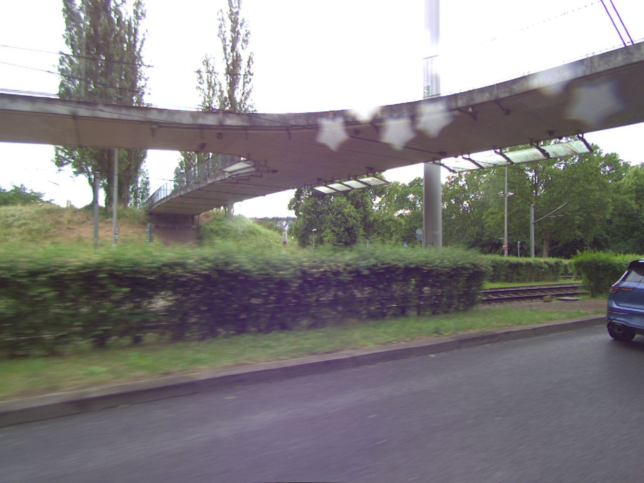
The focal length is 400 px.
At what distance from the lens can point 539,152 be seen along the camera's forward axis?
14805 millimetres

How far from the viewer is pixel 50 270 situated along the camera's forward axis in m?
5.01

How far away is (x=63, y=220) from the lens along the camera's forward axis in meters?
36.3

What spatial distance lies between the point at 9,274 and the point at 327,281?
500 centimetres

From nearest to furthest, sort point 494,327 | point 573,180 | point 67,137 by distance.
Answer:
point 494,327, point 67,137, point 573,180

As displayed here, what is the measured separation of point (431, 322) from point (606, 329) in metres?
2.53

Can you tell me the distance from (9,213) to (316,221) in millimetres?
32317

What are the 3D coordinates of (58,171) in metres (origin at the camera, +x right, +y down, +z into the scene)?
(-26.99, -6.92, 39.43)

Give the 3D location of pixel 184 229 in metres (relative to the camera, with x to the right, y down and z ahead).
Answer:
(-14.35, -1.22, 40.66)

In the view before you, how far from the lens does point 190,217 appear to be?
4344 centimetres

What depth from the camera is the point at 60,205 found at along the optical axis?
134ft

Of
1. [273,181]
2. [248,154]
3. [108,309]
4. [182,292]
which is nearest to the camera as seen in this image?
[108,309]

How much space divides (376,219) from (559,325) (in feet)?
126

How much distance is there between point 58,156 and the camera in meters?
38.8

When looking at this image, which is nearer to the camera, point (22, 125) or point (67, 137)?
point (22, 125)

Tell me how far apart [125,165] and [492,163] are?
3916 centimetres

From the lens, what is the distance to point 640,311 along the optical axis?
5733 mm

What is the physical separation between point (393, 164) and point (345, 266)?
39.0ft

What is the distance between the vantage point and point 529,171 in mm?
51678

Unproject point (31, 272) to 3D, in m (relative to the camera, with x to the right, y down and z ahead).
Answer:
(-3.73, 0.38, 4.93)

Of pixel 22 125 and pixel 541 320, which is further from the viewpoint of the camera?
pixel 22 125

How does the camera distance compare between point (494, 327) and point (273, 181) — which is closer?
point (494, 327)

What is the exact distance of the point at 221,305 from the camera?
646 cm
